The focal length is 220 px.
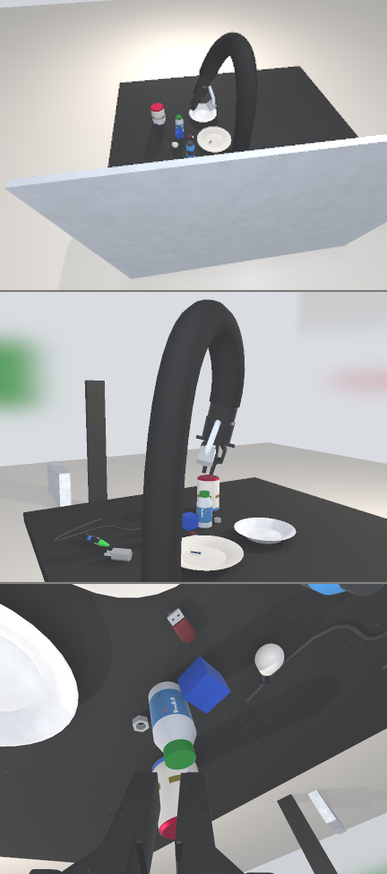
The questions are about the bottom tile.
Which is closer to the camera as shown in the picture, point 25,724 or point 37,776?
point 25,724

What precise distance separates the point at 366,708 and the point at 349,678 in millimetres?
101

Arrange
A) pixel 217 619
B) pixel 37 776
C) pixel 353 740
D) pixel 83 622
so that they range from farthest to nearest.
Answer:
pixel 353 740, pixel 37 776, pixel 217 619, pixel 83 622

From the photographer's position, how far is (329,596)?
0.236 metres

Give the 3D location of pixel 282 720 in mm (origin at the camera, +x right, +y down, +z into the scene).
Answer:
(143, -14, 361)

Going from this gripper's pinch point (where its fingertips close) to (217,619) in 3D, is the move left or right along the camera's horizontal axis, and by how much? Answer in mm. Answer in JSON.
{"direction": "right", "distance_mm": 34}

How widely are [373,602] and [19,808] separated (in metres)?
0.579

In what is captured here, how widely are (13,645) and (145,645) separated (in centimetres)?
11.6

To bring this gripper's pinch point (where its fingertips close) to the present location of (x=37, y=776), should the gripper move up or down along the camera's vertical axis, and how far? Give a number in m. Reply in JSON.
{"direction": "down", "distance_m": 0.043}

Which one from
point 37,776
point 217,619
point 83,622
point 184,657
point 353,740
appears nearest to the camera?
point 83,622

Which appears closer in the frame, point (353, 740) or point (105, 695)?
point (105, 695)

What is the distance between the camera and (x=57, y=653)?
0.195m

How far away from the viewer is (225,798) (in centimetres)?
51.2

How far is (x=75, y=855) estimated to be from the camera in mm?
556

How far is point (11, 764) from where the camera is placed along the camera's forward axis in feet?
0.989

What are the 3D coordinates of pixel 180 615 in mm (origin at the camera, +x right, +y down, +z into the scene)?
(-13, -107, 210)

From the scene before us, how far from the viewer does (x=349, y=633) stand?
273mm

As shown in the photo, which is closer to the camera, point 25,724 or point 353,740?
point 25,724

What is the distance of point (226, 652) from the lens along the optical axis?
25.5cm

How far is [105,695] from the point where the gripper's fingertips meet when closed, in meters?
0.199

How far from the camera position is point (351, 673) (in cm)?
32.2

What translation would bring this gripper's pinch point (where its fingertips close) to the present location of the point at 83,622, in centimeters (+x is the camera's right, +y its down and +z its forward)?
(-9.0, -12.4, 10.7)

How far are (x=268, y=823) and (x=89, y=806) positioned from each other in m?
2.610

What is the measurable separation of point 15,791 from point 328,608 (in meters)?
0.489

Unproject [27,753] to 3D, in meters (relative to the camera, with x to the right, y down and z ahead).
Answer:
(-0.220, 0.033, 0.296)

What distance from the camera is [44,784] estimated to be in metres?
0.345

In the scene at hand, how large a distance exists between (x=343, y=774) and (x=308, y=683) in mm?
2196
